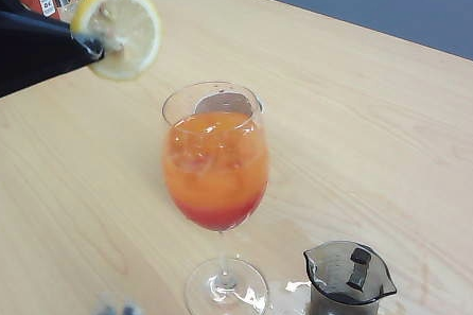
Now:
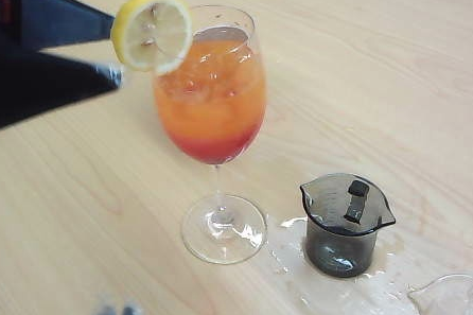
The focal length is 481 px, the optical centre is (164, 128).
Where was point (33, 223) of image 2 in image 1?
[40, 280]
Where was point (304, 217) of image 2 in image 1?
[308, 283]
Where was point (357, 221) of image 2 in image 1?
[360, 288]
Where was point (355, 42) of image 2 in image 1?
[357, 108]
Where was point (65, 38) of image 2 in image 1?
moved
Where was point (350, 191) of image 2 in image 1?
[352, 258]
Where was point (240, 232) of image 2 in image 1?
[242, 298]
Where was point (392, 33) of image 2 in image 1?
[393, 100]
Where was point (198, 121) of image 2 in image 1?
[205, 190]
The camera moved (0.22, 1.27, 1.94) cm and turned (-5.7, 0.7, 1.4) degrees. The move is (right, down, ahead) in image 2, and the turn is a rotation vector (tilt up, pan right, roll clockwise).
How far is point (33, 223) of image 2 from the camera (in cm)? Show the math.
Match in image 1: (40, 280)
Lens distortion: small
Corrected for the turn = (40, 280) rotated by (5.7, -0.7, -1.4) degrees = (40, 232)
Disparity in y = 232 − 223 = 9 px, too small to triangulate
Estimated depth ≈ 46.4 cm
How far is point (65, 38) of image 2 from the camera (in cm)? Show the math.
Match in image 1: it moved, so can't triangulate
Estimated depth ≈ 32.0 cm
